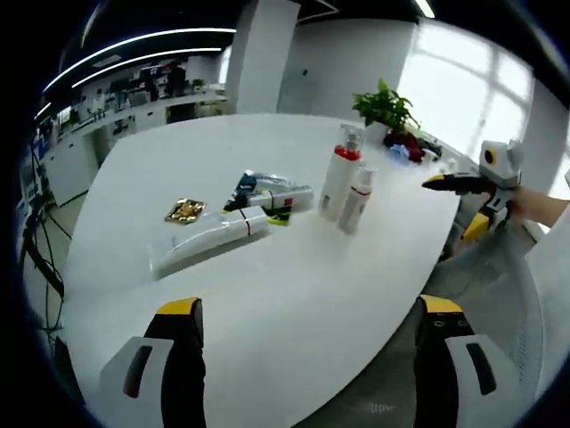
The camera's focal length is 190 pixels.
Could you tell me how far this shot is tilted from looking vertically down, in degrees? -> 51
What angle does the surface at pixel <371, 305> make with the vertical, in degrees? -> 90
